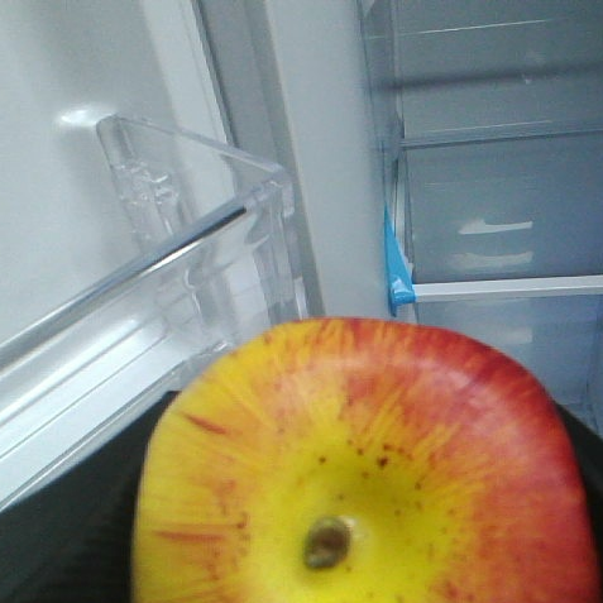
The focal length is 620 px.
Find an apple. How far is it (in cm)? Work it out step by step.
Pixel: (364, 468)
Edges: (144, 462), (574, 462)
Size in pixels = 574 - 144 = 430 px
Actual size ≈ 5.8 cm
Distance = focal length × actual size / size in pixels = 620 × 5.8 / 430 = 8.4 cm
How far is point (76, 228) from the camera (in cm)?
27.0
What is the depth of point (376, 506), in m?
0.083
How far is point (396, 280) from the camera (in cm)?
59.5
